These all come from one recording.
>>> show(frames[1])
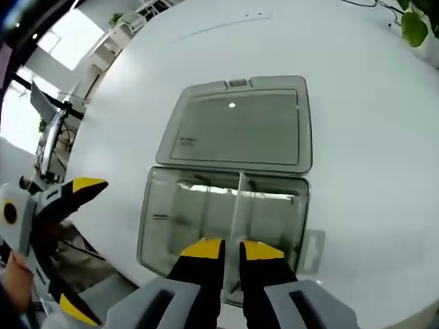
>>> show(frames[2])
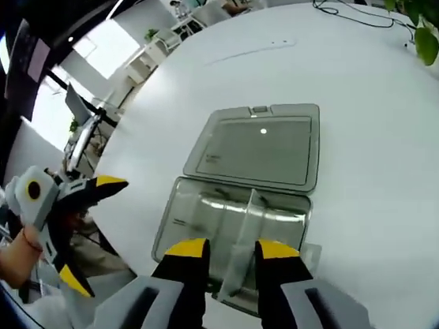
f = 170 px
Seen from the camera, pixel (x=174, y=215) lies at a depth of 20.1 cm.
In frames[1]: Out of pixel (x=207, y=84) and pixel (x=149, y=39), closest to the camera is pixel (x=207, y=84).
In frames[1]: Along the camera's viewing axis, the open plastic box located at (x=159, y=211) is 18.3 cm out.
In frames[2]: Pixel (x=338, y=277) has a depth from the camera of 10.5 cm.
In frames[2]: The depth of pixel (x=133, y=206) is 31.7 cm.
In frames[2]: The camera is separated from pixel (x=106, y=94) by 360.8 cm.
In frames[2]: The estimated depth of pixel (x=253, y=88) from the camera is 28.6 cm.
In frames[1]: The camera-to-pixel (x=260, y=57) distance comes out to 22.2 cm.
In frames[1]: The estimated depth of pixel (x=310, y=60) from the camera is 18.7 cm.
